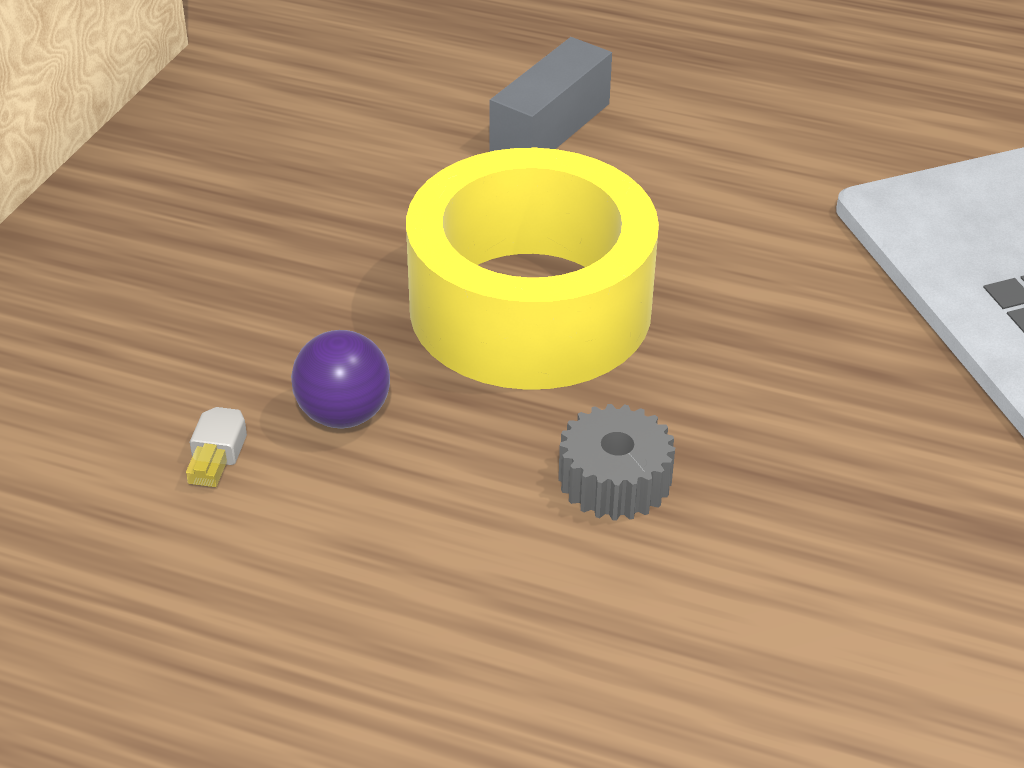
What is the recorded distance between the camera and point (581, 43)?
2.828 ft

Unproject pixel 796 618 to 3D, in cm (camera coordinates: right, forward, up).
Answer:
(10.5, 63.2, -8.6)

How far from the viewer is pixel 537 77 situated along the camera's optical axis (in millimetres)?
839

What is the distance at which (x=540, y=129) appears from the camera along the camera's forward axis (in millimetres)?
827

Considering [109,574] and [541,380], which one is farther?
[541,380]

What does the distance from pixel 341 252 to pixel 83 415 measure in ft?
0.481

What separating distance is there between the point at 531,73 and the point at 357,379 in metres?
0.233

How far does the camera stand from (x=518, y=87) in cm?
83.2

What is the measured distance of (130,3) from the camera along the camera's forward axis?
854 mm

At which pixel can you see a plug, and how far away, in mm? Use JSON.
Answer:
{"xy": [215, 445], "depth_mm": 679}

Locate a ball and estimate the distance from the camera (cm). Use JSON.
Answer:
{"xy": [340, 379], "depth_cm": 67.6}

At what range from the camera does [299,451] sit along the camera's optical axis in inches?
27.29

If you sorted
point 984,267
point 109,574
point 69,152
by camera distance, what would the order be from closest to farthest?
point 109,574, point 984,267, point 69,152

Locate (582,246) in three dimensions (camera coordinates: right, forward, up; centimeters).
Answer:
(3.2, 77.5, 6.2)

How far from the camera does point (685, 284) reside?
773mm

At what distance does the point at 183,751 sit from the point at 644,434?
21.4 cm

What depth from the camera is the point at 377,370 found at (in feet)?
2.243

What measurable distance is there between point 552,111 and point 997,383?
0.832ft

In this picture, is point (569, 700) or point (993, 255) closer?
point (569, 700)
